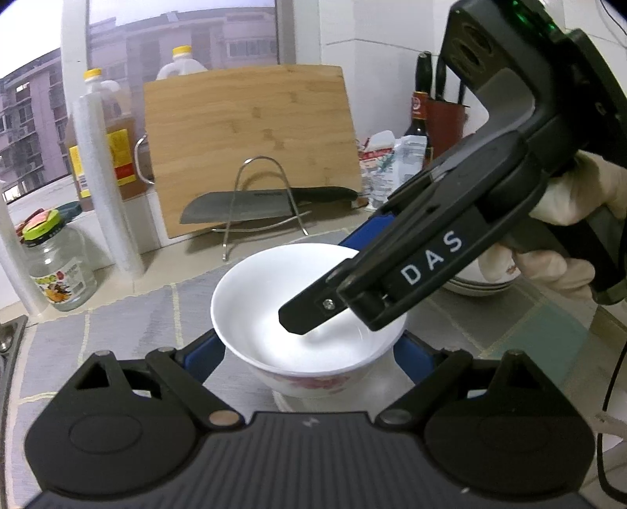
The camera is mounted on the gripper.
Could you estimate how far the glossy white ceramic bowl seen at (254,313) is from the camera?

17.6 centimetres

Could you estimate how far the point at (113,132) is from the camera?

36.2 centimetres

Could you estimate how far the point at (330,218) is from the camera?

55.5 centimetres

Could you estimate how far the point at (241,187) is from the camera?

43.5 centimetres

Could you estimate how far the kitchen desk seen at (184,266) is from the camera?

44.0 centimetres

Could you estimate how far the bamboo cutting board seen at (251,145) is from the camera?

42.8 centimetres

